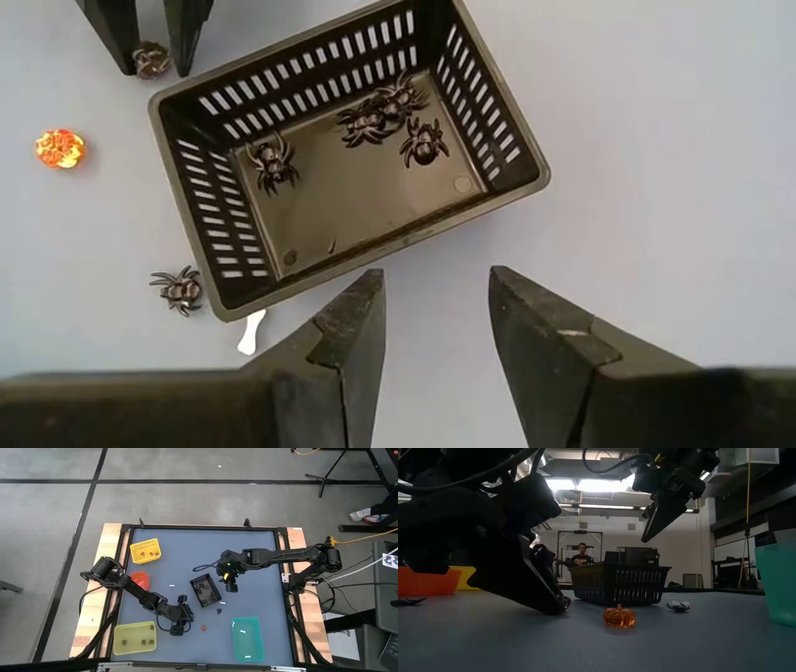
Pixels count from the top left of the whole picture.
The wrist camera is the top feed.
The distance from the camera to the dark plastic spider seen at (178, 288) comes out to 22 centimetres.
